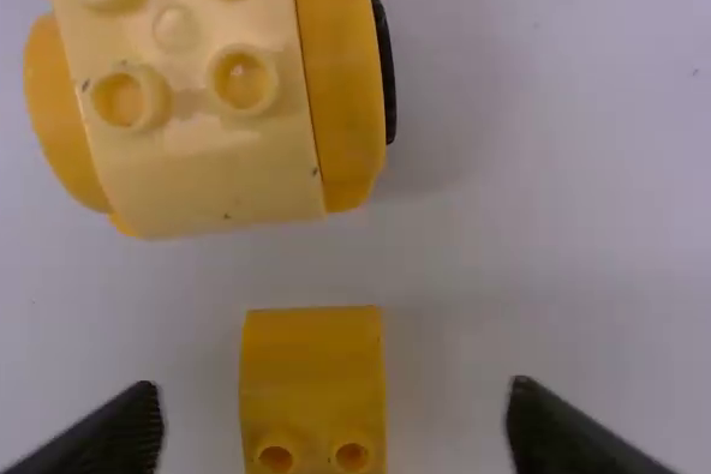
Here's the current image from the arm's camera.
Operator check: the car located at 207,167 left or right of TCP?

Confirmed: left.

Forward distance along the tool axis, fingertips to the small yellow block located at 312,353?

The small yellow block located at 312,353 is 8mm ahead.

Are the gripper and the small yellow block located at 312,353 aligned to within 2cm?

yes

